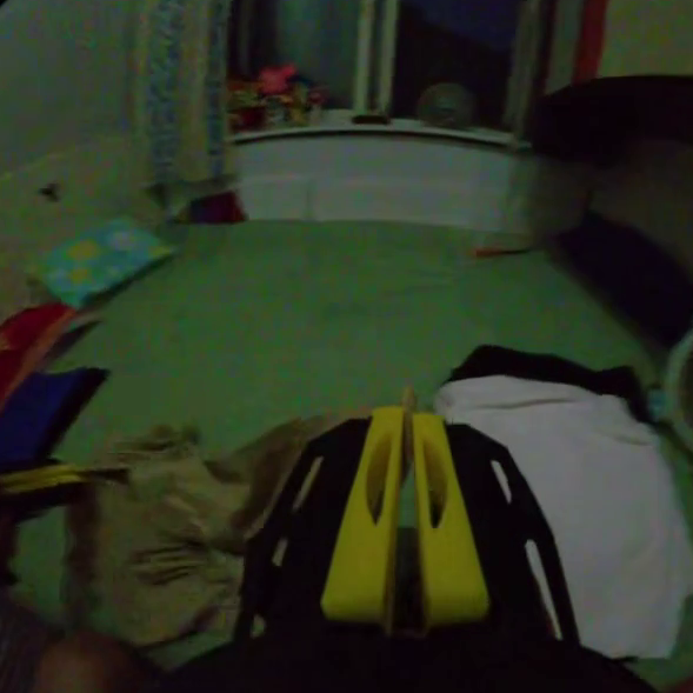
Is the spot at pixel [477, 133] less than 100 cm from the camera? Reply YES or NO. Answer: NO
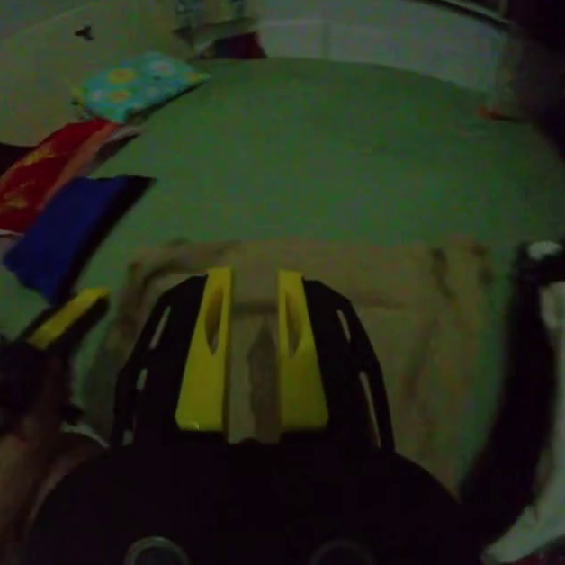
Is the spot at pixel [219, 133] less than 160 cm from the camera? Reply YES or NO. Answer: YES
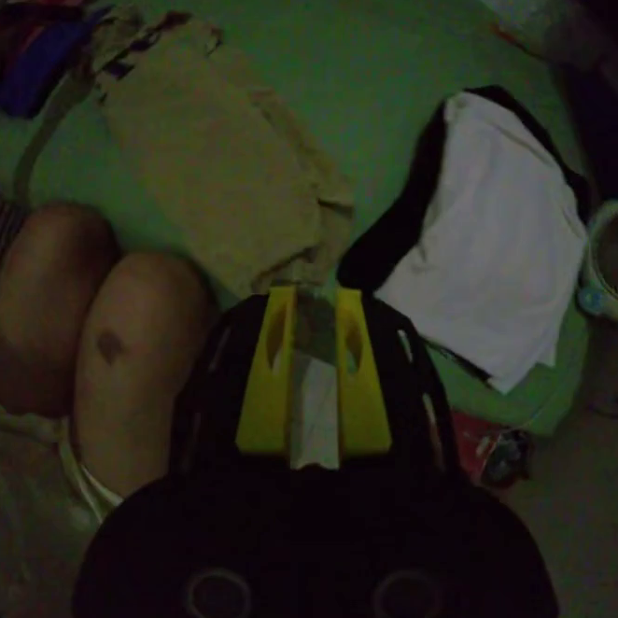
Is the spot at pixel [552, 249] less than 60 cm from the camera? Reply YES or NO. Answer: YES
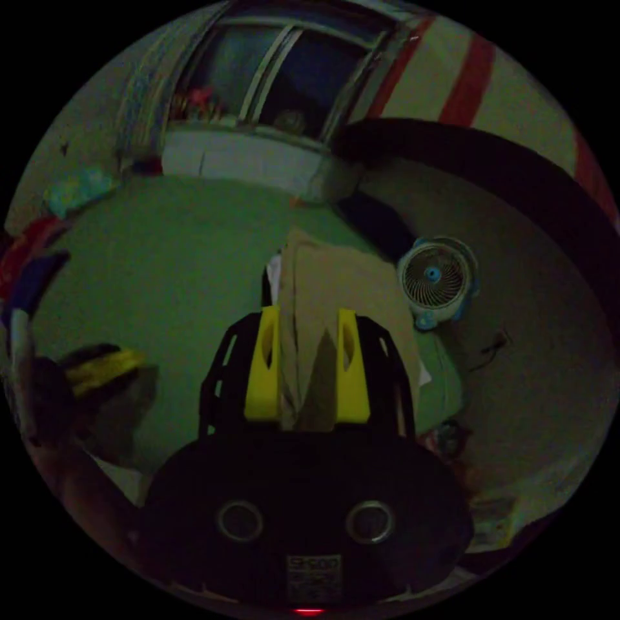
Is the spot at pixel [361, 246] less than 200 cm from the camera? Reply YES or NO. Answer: YES
